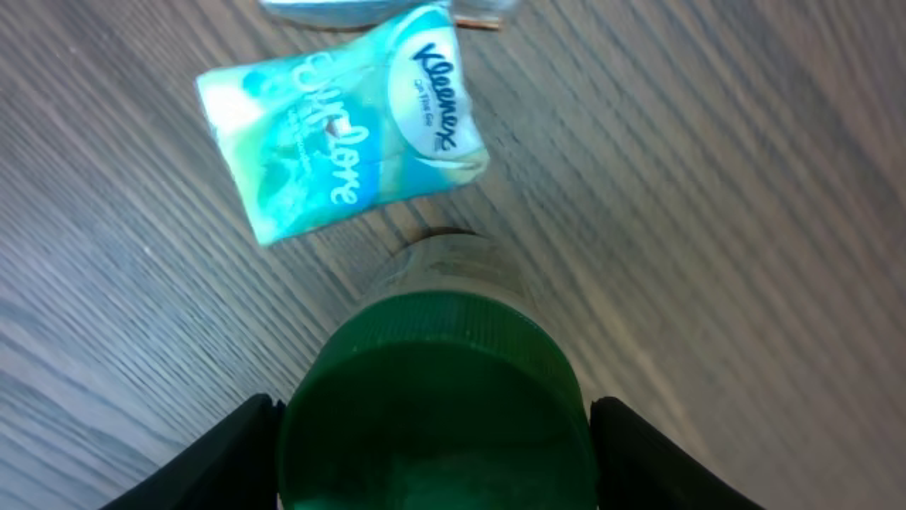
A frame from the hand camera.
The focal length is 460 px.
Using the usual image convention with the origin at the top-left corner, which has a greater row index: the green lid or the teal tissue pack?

the green lid

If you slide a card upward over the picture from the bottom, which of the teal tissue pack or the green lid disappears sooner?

the green lid

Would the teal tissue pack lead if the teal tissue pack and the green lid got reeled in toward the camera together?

no

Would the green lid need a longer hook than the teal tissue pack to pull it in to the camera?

no

